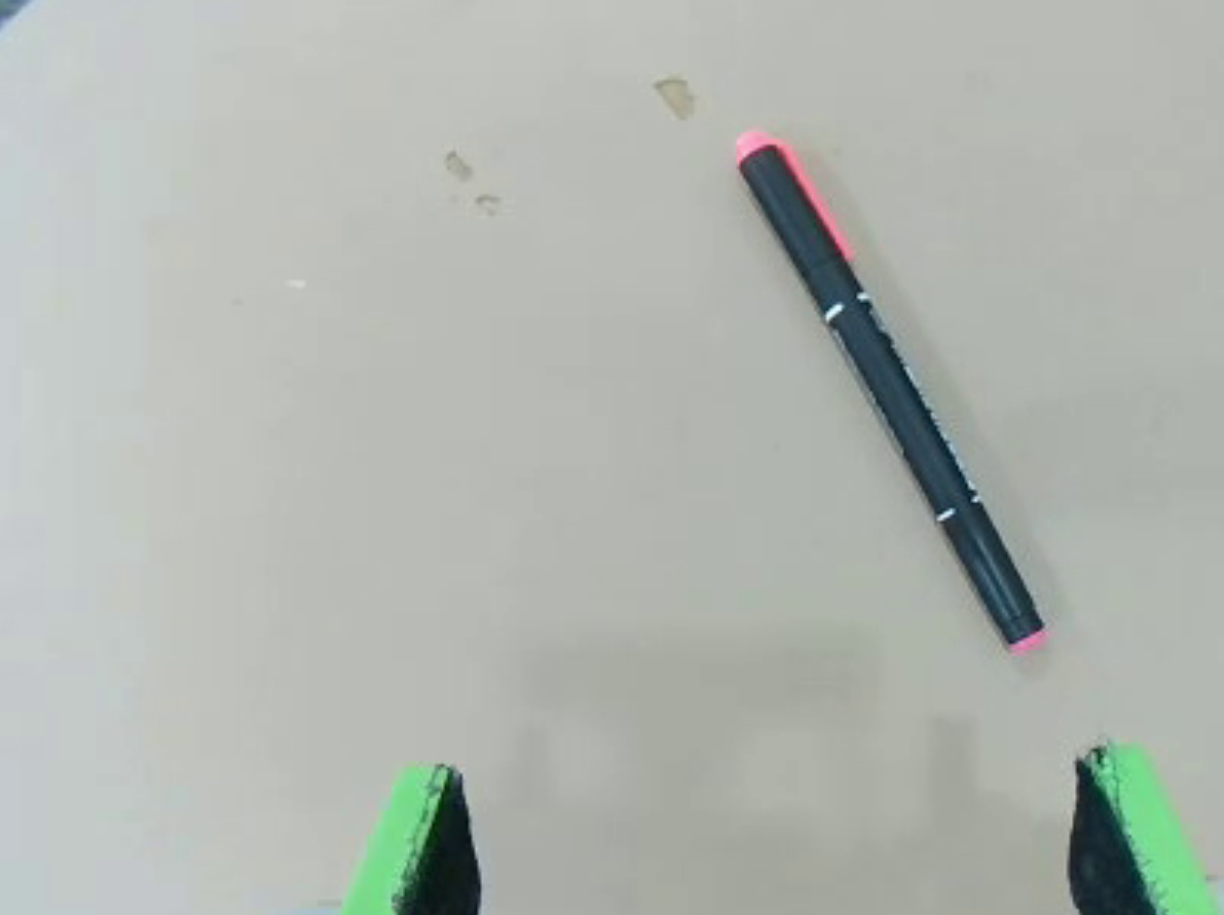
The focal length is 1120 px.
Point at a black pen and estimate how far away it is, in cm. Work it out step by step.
Location: (889, 392)
Endpoints: (751, 134), (1036, 643)
Apparent size = √((1036 - 751)² + (643 - 134)²) = 583 px
Physical size ≈ 13.6 cm
Distance from the camera = focal length × physical size / apparent size = 1120 × 13.6 / 583 = 26.1 cm
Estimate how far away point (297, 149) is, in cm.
28.2
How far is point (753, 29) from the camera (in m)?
0.266
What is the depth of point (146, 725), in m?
0.271
